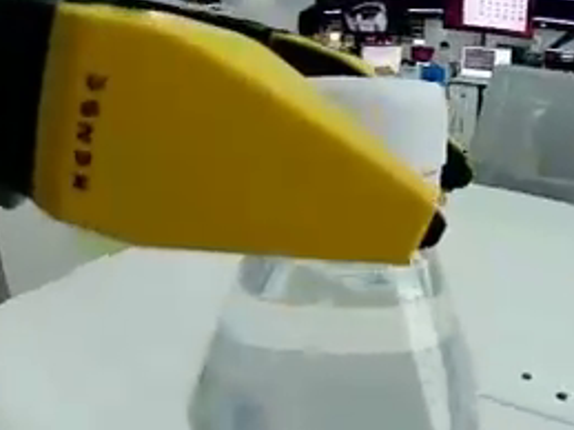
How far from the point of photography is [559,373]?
0.285 meters

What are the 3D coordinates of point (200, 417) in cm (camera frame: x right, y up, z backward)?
(-1.6, -3.6, -7.7)

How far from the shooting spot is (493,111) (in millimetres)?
1030

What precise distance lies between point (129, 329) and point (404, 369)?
39.0cm

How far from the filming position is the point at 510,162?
38.79 inches

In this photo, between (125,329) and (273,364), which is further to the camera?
(125,329)

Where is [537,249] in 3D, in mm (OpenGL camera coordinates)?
(296, -35, -498)

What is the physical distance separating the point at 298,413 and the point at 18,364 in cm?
39.8

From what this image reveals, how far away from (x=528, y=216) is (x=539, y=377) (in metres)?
0.385

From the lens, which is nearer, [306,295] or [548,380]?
[306,295]

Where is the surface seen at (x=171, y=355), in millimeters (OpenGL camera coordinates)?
(-96, -114, -364)

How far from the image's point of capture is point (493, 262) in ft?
1.561

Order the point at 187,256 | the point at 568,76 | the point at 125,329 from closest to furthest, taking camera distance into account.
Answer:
the point at 125,329 < the point at 187,256 < the point at 568,76

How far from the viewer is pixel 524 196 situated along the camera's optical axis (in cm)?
70.6

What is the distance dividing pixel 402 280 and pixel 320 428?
2.6 centimetres

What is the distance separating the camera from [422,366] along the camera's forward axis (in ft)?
0.219

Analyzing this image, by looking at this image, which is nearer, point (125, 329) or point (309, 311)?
point (309, 311)

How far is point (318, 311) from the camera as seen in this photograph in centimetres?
6.8

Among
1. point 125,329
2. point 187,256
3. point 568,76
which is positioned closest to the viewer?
point 125,329

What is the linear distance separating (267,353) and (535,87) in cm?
110.7

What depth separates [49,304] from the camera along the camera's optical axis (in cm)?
47.3

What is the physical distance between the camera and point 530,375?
29.0cm

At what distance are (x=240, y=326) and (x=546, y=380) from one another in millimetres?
299
